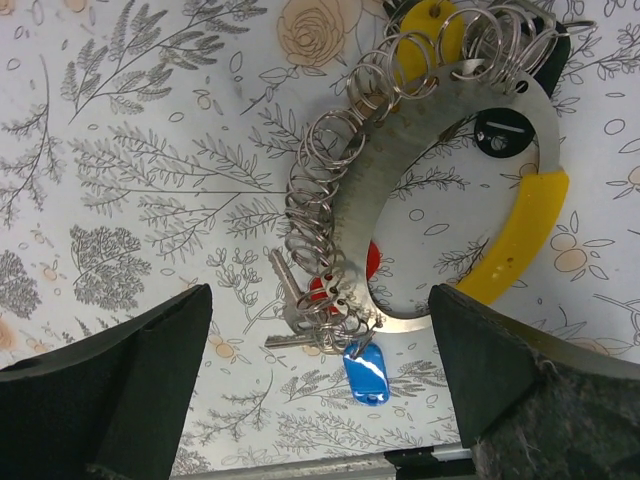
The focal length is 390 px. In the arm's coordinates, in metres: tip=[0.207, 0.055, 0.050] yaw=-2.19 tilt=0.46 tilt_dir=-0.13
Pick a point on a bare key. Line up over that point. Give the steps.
Bare key: at (291, 301)
Spot straight below the gripper: (342, 246)
Gap right in the image ≈ -0.029 m
Gap up in the image ≈ -0.039 m
Image right, in the arm's axes = (cos(yaw), sin(yaw)) = (cos(-2.19), sin(-2.19)) = (-0.580, -0.814)
Image up, in the arm's axes = (-sin(yaw), cos(yaw)) = (0.814, -0.580)
Move = gap right × image right + gap up × image up = -0.029 × (-0.580, -0.814) + (-0.039) × (0.814, -0.580) = (-0.015, 0.046) m
New position = tip + move = (0.207, 0.055) + (-0.015, 0.046) = (0.192, 0.101) m
Length of the move = √((-0.015)² + 0.046²) = 0.048 m
Lined up already (within 0.02 m)? 0.048 ≥ 0.02, so no
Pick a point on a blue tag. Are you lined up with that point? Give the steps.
Blue tag: at (365, 371)
Spot straight below the gripper: (342, 246)
Gap right in the image ≈ 0.014 m
Gap up in the image ≈ -0.078 m
Image right, in the arm's axes = (cos(yaw), sin(yaw)) = (cos(-2.19), sin(-2.19)) = (-0.580, -0.814)
Image up, in the arm's axes = (-sin(yaw), cos(yaw)) = (0.814, -0.580)
Move = gap right × image right + gap up × image up = 0.014 × (-0.580, -0.814) + (-0.078) × (0.814, -0.580) = (-0.072, 0.034) m
New position = tip + move = (0.207, 0.055) + (-0.072, 0.034) = (0.135, 0.089) m
Length of the move = √((-0.072)² + 0.034²) = 0.080 m
Lined up (within 0.02 m)? 0.080 ≥ 0.02, so no
